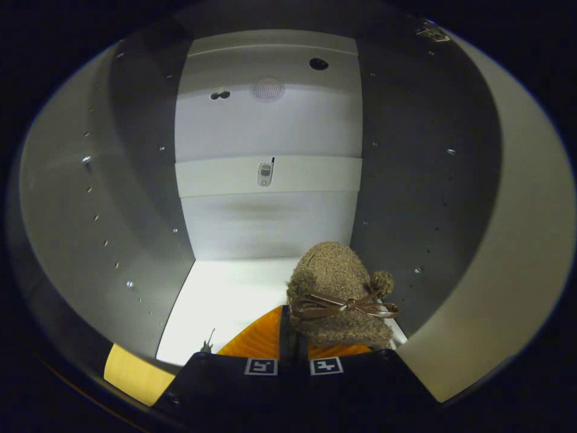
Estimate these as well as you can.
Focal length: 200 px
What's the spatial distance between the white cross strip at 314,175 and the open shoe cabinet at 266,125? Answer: 129 mm
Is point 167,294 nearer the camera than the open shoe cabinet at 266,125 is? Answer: yes
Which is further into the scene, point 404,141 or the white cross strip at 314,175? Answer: the white cross strip at 314,175
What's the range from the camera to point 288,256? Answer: 400 mm
